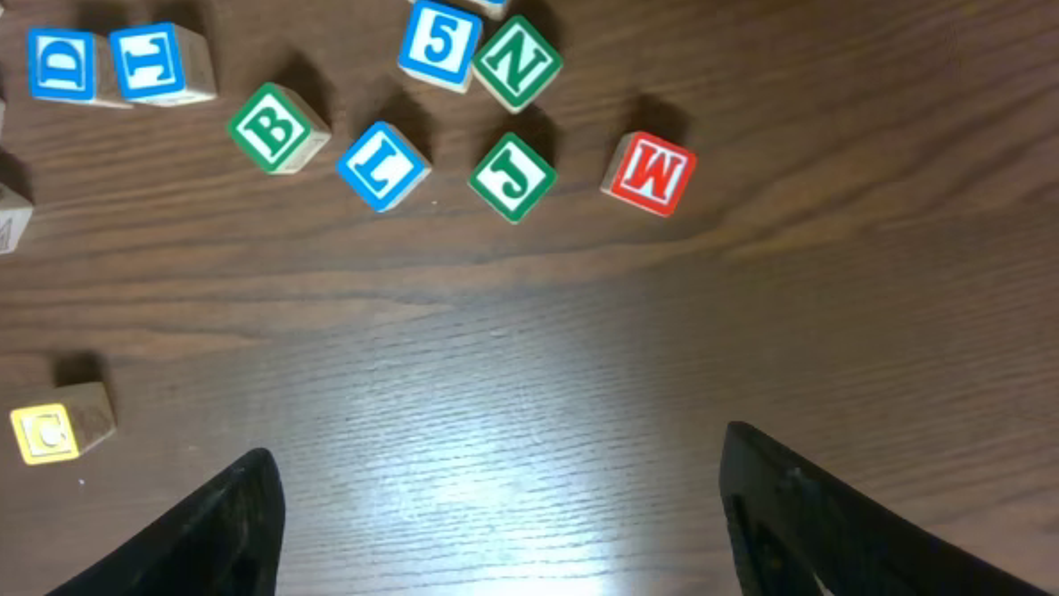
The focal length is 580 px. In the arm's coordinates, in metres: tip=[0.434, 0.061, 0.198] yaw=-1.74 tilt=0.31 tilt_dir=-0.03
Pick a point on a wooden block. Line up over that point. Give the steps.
Wooden block: pixel (66, 423)
Spot straight below the gripper: (501, 290)
Gap right in the picture ≈ -0.220 m
Gap up in the picture ≈ -0.068 m
Picture right, in the arm's axes = (cos(yaw), sin(yaw)) = (cos(-1.74), sin(-1.74)) = (-0.168, -0.986)
Picture up, in the arm's axes = (-sin(yaw), cos(yaw)) = (0.986, -0.168)
Move = gap right × picture right + gap up × picture up = -0.220 × (-0.168, -0.986) + (-0.068) × (0.986, -0.168) = (-0.030, 0.228) m
Target = tip + move = (0.434, 0.061) + (-0.030, 0.228) = (0.404, 0.289) m
Distance to move = √((-0.030)² + 0.228²) = 0.230 m
Lined up to begin with (within 0.02 m)? 0.230 ≥ 0.02, so no
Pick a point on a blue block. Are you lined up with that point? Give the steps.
Blue block: pixel (384, 166)
Spot straight below the gripper: (501, 290)
Gap right in the picture ≈ -0.053 m
Gap up in the picture ≈ 0.061 m
Picture right, in the arm's axes = (cos(yaw), sin(yaw)) = (cos(-1.74), sin(-1.74)) = (-0.168, -0.986)
Picture up, in the arm's axes = (-sin(yaw), cos(yaw)) = (0.986, -0.168)
Move = gap right × picture right + gap up × picture up = -0.053 × (-0.168, -0.986) + 0.061 × (0.986, -0.168) = (0.069, 0.042) m
Target = tip + move = (0.434, 0.061) + (0.069, 0.042) = (0.503, 0.103) m
Distance to move = √(0.069² + 0.042²) = 0.081 m
Lined up (within 0.02 m)? 0.081 ≥ 0.02, so no
